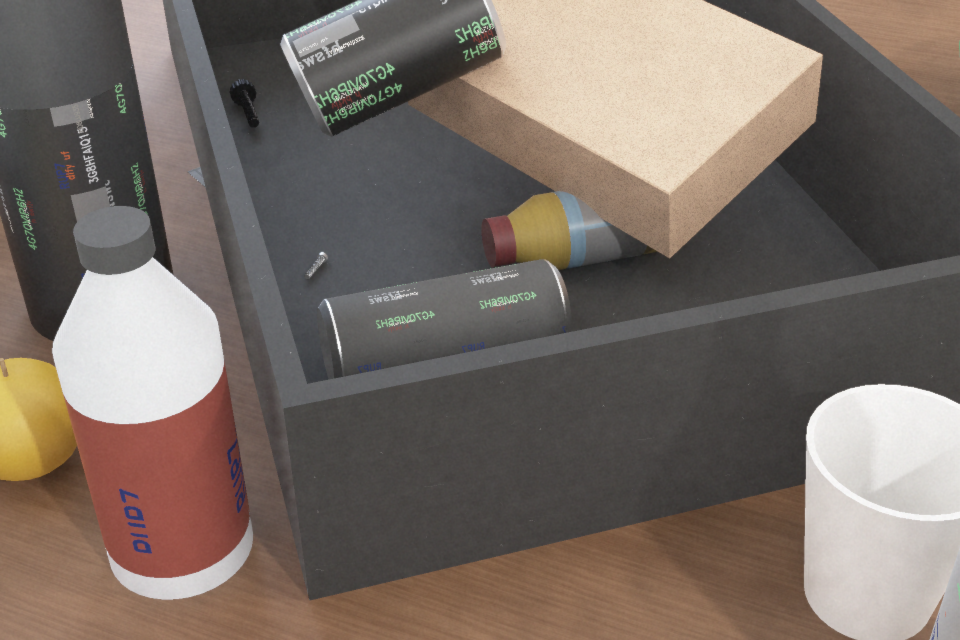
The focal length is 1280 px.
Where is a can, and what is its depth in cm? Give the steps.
Position in the image: (442, 317)
Edge pixels: (320, 340), (566, 292)
Size in the image = √((566 - 320)² + (340 - 292)²) = 251 px
Physical size ≈ 13.6 cm
Distance from the camera = focal length × physical size / size in the image = 1280 × 13.6 / 251 = 69.4 cm
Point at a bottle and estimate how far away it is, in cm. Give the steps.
Position in the image: (151, 414)
Edge pixels: (71, 422), (227, 381)
Size in the image = √((227 - 71)² + (422 - 381)²) = 161 px
Physical size ≈ 6.7 cm
Distance from the camera = focal length × physical size / size in the image = 1280 × 6.7 / 161 = 53.3 cm
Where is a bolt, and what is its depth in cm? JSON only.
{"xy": [245, 99], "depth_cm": 94.8}
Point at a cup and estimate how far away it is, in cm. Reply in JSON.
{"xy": [866, 542], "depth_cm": 52.9}
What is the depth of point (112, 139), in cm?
68.1
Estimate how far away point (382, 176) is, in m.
0.89
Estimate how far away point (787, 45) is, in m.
0.77
